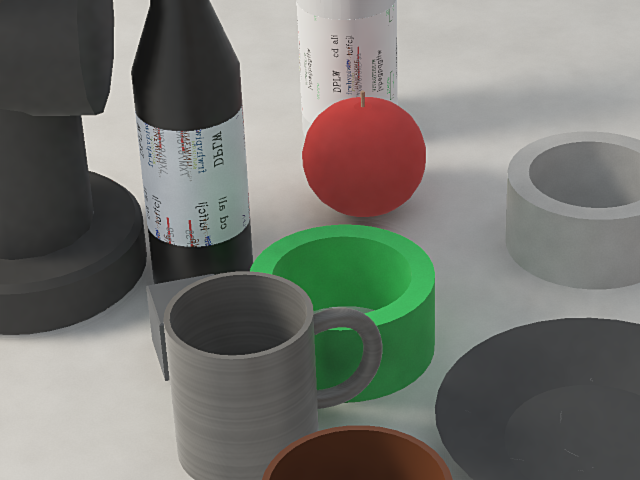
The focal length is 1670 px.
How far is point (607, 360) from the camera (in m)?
0.892
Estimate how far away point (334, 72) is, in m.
1.077
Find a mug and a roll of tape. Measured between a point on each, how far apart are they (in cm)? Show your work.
Mug: at (254, 389), depth ≈ 79.4 cm
Roll of tape: at (363, 283), depth ≈ 94.9 cm
Gap across the image ≈ 7.3 cm
Depth gap = 94.9 − 79.4 = 15.5 cm
Total distance = √(gap across the image² + depth gap²) = √(7.3² + 15.5²) = 17.1 cm
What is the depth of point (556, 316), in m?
0.945
